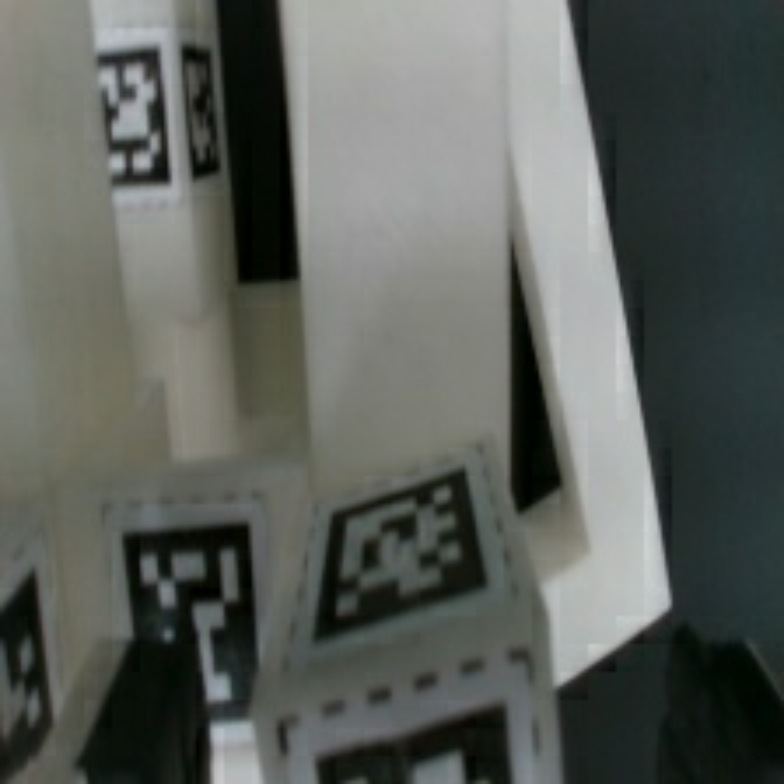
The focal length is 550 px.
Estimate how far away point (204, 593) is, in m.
0.086
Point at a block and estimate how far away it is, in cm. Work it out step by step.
Pixel: (407, 649)
Endpoints: (279, 637), (540, 611)
Size in the image = √((540 − 279)² + (637 − 611)²) = 262 px
Actual size ≈ 2.8 cm
Distance from the camera = focal length × actual size / size in the image = 550 × 2.8 / 262 = 5.9 cm
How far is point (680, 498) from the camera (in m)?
0.191
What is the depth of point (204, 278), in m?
0.156
